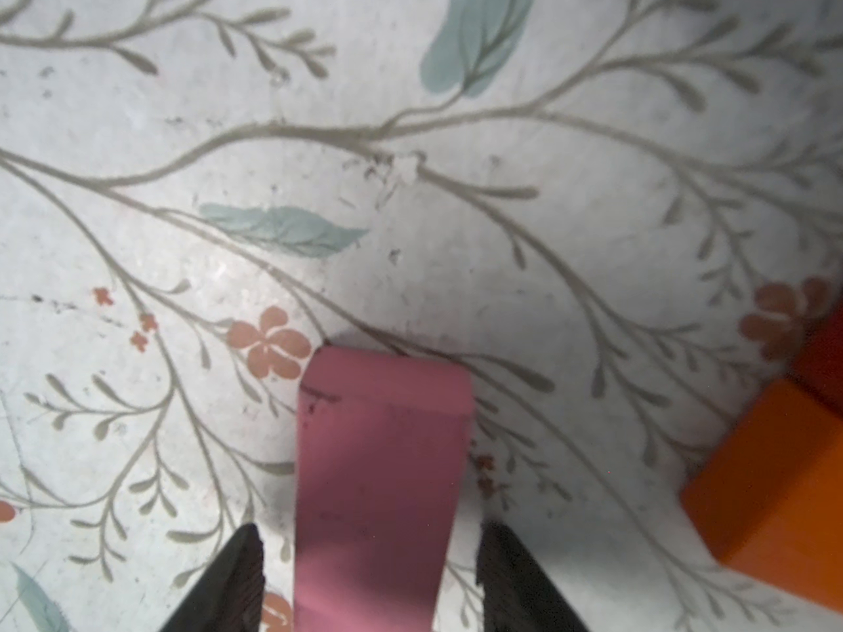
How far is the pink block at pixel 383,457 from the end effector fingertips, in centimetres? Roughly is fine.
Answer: 3 centimetres
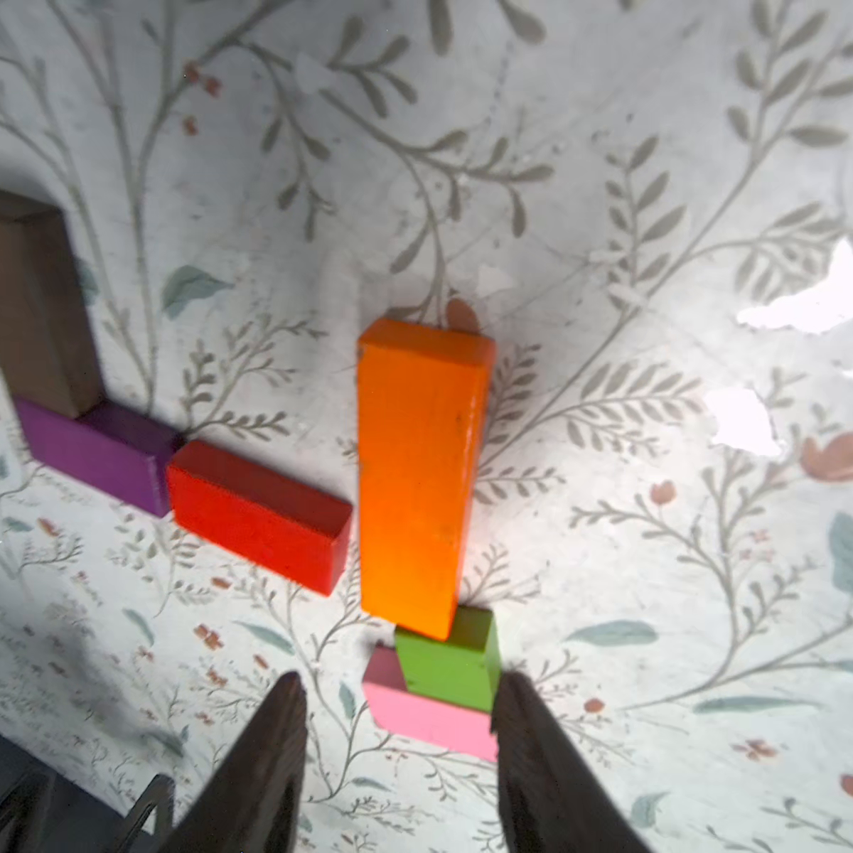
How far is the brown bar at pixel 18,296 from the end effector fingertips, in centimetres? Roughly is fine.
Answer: 15 centimetres
